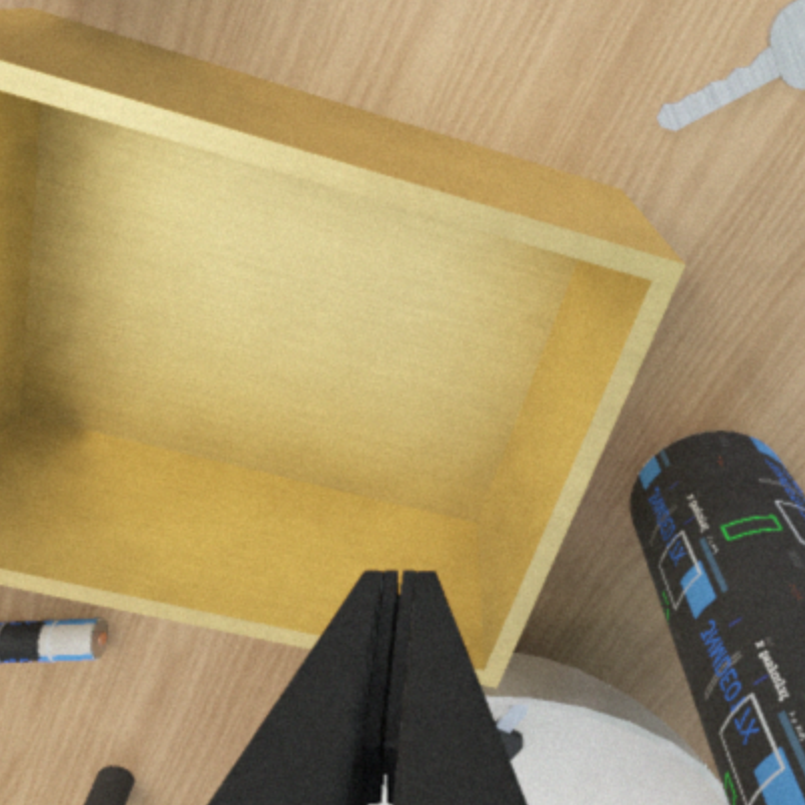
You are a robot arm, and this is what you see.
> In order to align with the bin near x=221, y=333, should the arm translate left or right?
left
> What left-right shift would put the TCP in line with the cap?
left 13.2 cm
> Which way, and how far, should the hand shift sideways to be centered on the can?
right 8.4 cm
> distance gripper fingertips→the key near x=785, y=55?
16.8 cm
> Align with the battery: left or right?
left
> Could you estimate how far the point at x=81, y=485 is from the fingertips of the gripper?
13.4 cm
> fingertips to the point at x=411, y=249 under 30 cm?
yes
